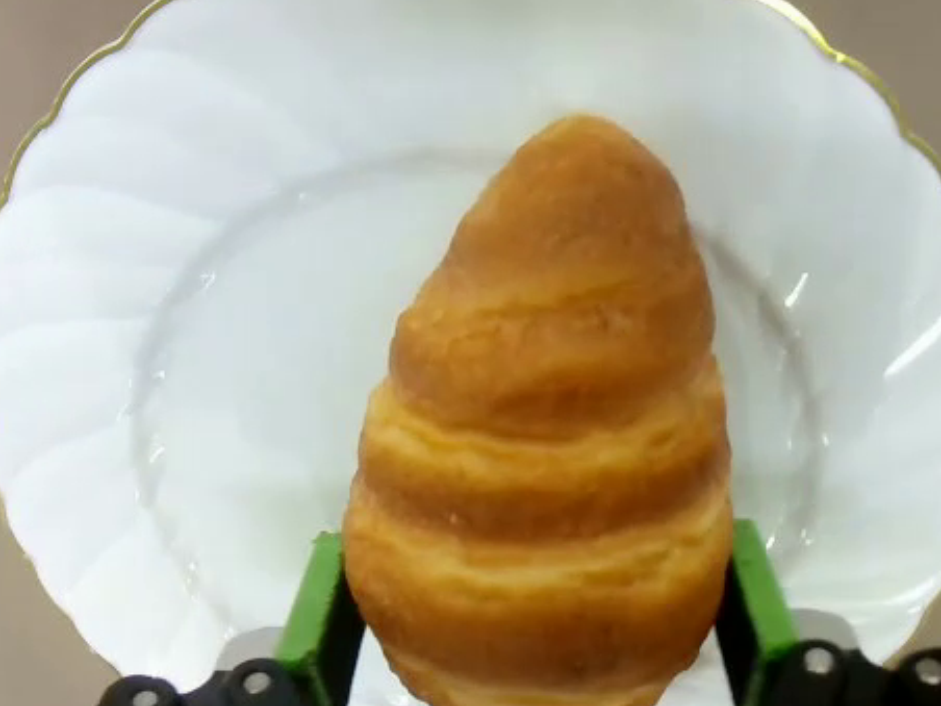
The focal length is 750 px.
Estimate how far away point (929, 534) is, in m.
0.14
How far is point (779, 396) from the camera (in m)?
0.13
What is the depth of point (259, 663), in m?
0.11
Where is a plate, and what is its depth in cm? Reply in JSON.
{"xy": [242, 186], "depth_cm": 11.8}
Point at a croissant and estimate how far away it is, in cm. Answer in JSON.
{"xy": [538, 519], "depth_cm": 10.6}
